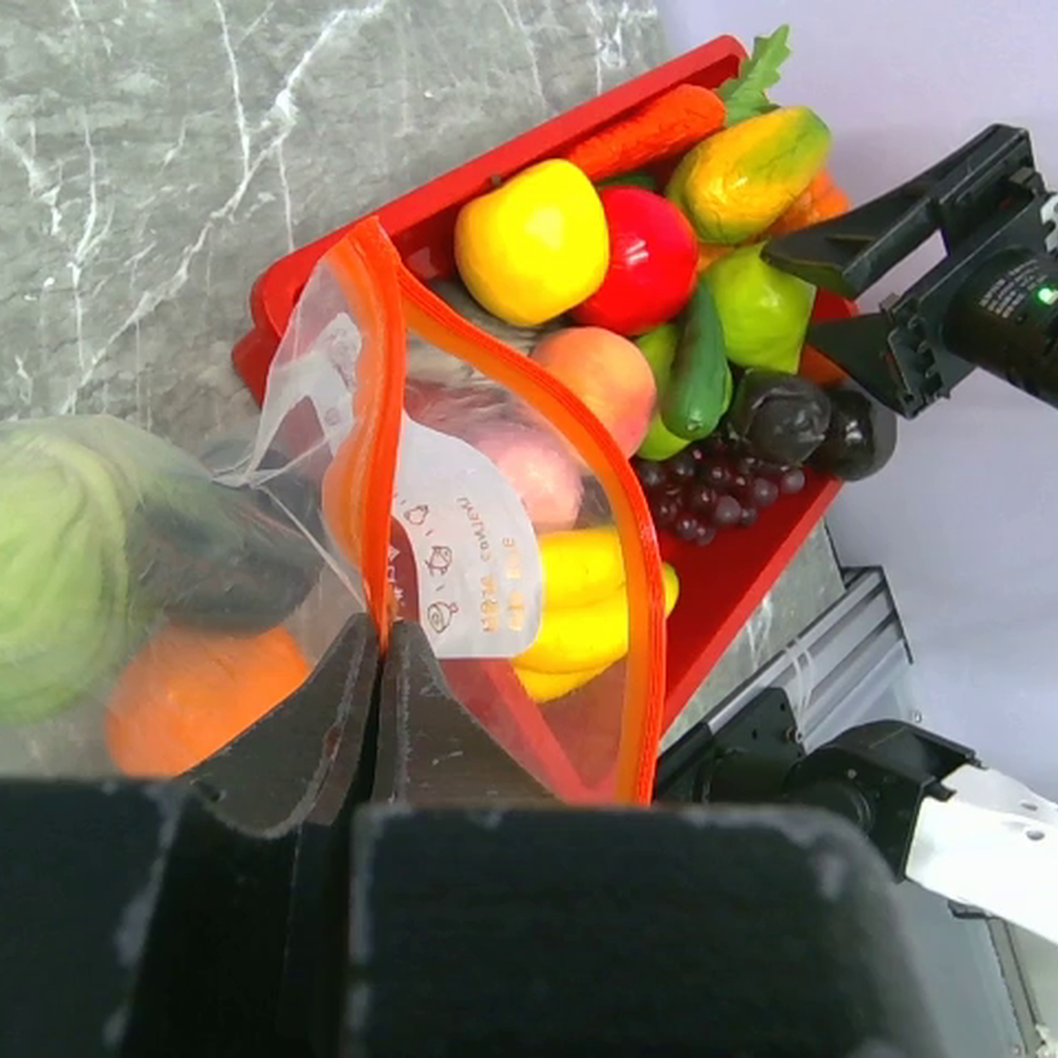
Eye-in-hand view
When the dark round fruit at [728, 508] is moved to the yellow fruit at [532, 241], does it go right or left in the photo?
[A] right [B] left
B

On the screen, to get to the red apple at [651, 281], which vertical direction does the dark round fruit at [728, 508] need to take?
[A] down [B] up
B

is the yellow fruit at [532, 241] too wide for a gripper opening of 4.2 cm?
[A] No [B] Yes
B

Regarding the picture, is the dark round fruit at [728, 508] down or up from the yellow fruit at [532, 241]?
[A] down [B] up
A

